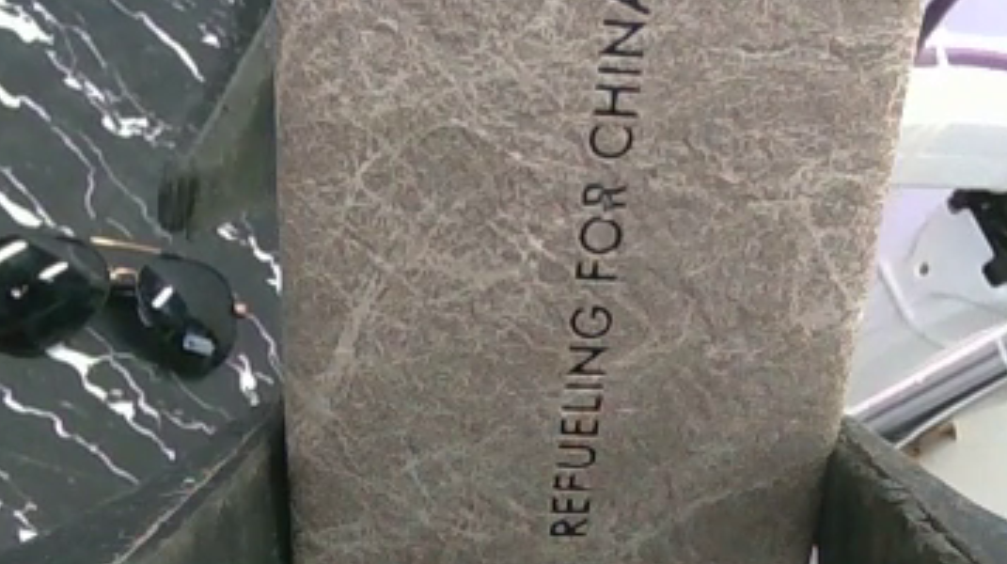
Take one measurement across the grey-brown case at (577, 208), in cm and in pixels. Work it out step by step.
Real size ≈ 6.1 cm
Endpoints: (283, 208), (878, 208)
Size in the image = 878 - 283 = 595 px
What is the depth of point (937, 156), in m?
0.436
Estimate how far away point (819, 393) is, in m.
0.125
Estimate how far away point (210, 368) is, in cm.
56.6
